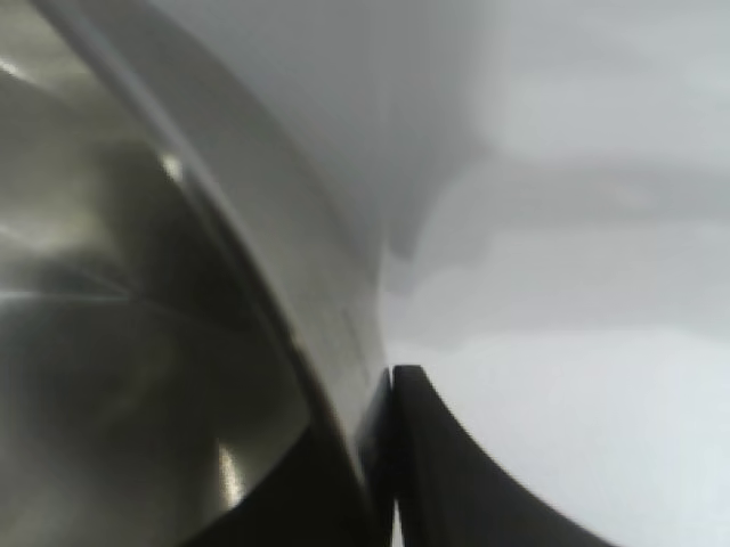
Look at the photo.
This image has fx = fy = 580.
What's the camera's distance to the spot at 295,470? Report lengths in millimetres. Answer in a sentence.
Looking through the camera, the spot at 295,470 is about 80 mm away.
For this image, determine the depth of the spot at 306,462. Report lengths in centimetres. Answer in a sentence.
The depth of the spot at 306,462 is 8.2 cm.
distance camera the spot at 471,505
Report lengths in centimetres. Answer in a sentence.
Relative to the camera, the spot at 471,505 sits at a depth of 7.1 cm.
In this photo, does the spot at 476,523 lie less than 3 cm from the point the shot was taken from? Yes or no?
no
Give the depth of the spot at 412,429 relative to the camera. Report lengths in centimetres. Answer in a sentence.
The depth of the spot at 412,429 is 9.2 cm.
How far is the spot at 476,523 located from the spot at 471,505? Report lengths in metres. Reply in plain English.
Straight-line distance, the spot at 476,523 to the spot at 471,505: 0.004 m.
